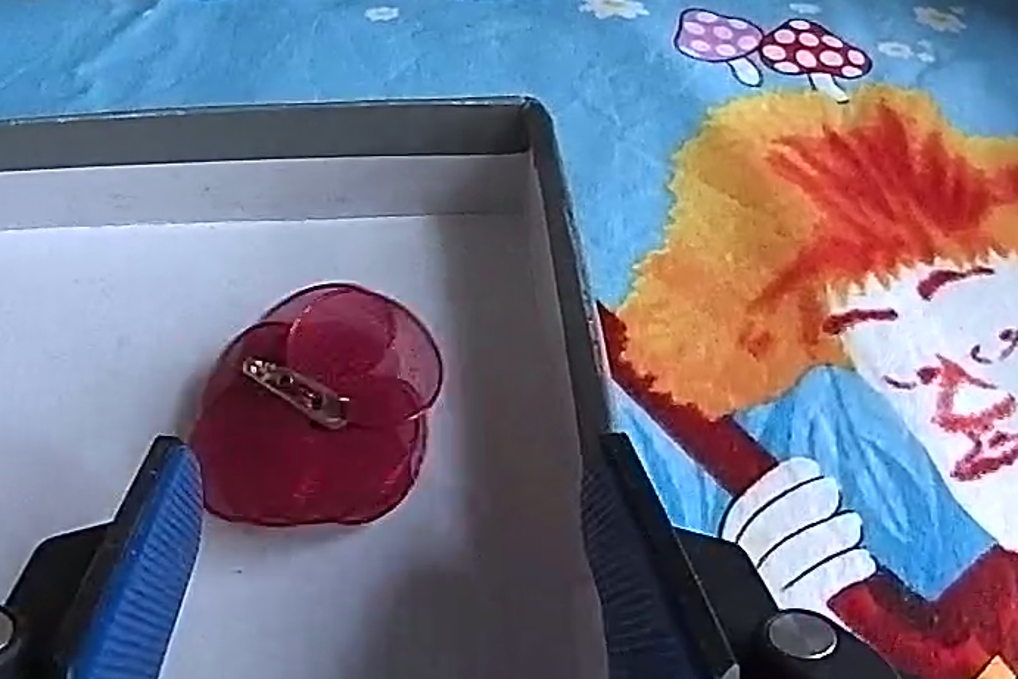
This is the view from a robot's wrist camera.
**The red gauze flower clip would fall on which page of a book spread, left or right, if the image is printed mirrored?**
right

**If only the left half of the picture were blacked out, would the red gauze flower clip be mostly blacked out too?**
yes

